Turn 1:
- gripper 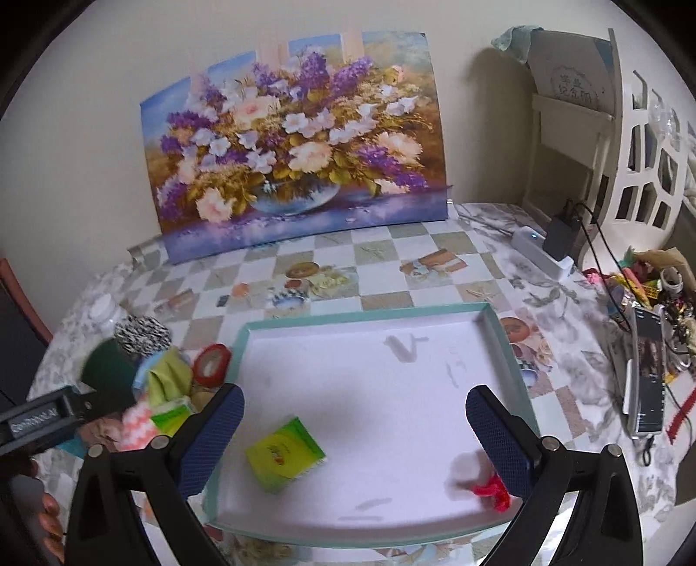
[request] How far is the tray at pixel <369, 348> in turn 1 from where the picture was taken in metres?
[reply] 0.291 m
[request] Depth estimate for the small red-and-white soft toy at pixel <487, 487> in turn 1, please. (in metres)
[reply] 0.158 m
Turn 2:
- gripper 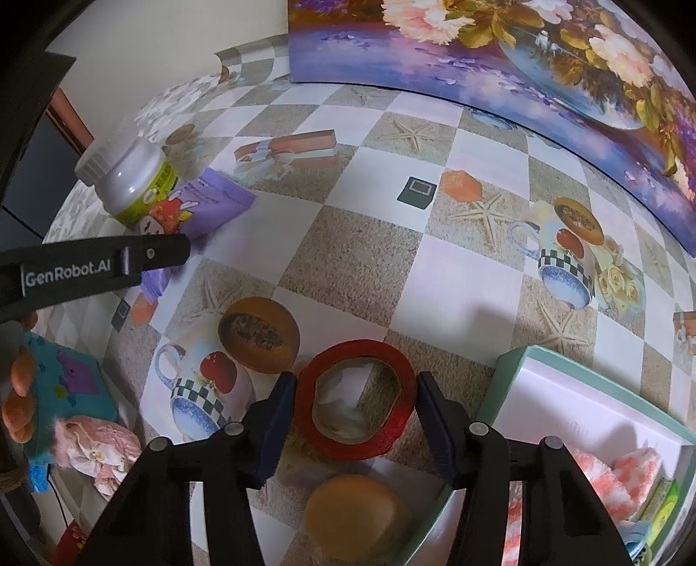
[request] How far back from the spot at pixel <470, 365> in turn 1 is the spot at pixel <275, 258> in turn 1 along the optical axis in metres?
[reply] 0.182 m
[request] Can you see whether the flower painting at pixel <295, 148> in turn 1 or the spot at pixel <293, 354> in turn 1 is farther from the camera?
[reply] the flower painting at pixel <295, 148> in turn 1
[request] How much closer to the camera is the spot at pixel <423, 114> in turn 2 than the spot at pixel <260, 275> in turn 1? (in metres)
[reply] 0.224 m
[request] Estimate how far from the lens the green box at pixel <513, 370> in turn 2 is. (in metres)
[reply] 0.092 m
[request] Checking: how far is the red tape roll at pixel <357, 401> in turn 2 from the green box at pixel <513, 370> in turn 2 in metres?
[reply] 0.074 m
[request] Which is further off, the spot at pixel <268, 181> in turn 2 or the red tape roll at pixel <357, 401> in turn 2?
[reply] the spot at pixel <268, 181> in turn 2
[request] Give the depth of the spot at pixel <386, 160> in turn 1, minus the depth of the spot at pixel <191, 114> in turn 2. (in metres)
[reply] 0.165 m
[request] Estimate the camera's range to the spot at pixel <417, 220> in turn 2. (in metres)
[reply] 0.152 m
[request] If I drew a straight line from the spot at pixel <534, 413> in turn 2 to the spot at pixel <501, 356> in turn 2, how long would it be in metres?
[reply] 0.038 m
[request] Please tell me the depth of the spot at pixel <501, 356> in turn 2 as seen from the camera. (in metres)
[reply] 0.118 m
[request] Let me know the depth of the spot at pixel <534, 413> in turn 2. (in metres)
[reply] 0.107 m
